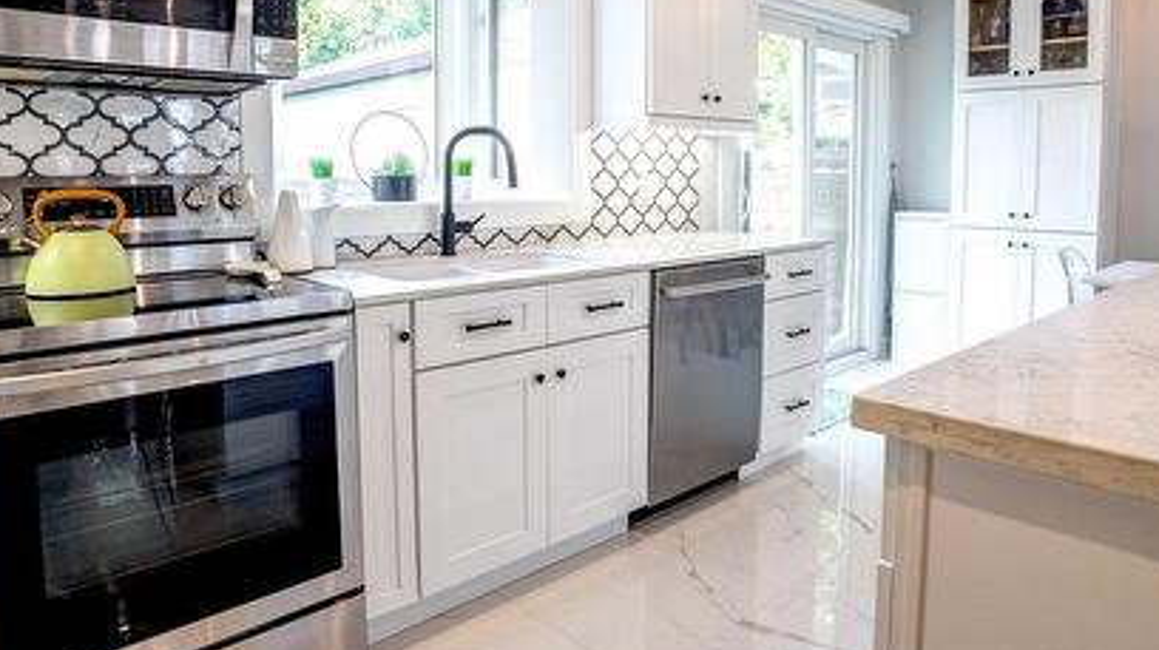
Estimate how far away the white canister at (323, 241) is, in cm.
223.2
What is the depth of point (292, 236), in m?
2.139
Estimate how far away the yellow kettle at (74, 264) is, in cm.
165.5
